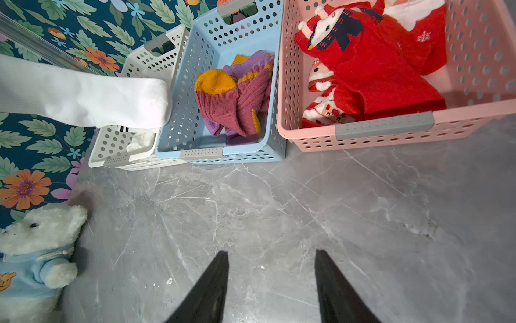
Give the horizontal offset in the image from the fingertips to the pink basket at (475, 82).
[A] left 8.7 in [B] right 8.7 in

[B]

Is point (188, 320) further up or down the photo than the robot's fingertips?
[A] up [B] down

[B]

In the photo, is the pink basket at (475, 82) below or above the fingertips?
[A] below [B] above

[B]

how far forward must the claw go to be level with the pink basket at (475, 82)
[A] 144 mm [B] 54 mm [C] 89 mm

[A]

